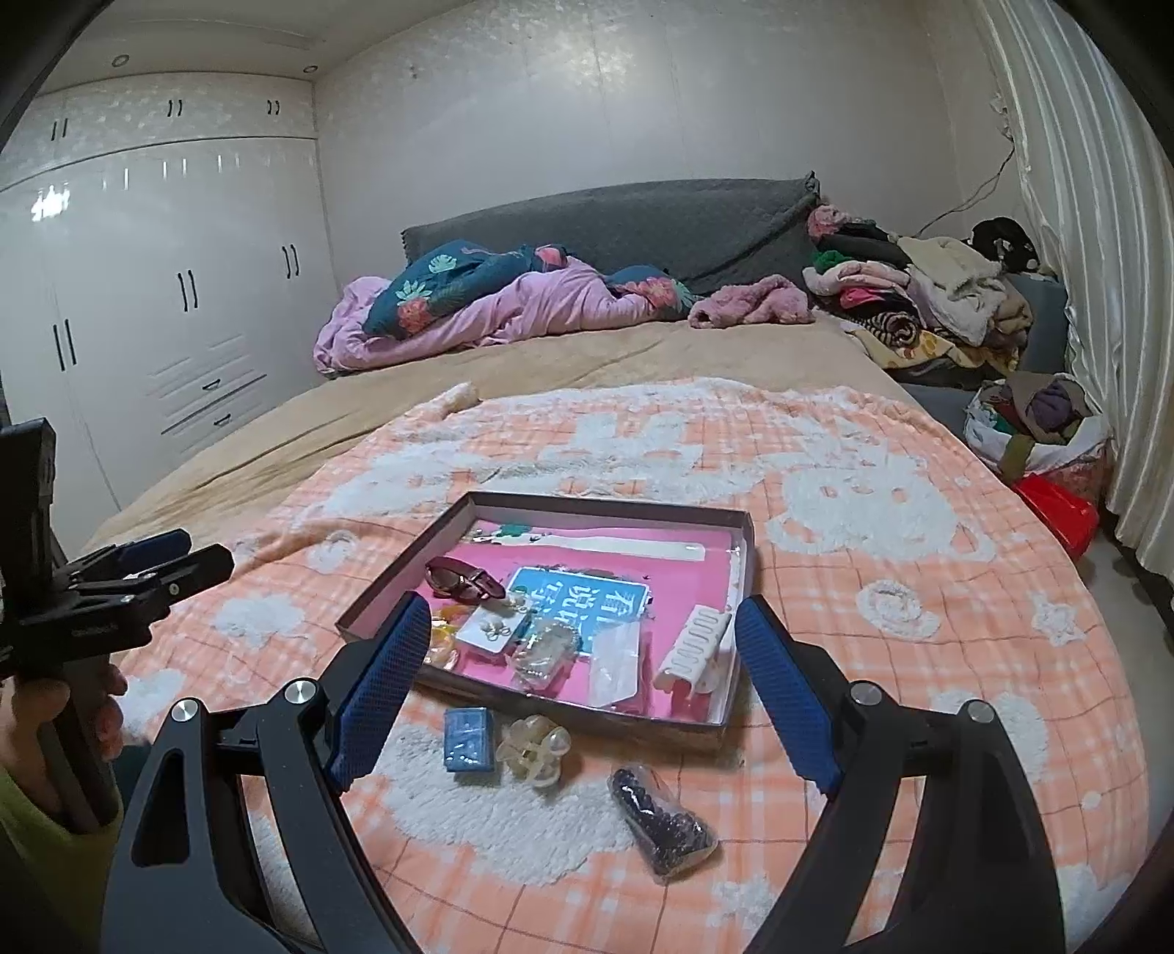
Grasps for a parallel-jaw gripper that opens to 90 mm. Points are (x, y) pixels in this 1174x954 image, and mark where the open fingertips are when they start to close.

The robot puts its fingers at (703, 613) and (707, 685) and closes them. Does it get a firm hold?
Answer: No

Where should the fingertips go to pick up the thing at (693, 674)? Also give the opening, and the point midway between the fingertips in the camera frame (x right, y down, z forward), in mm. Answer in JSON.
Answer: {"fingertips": [[645, 662], [748, 660]], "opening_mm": 72, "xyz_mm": [78, 123, 285]}

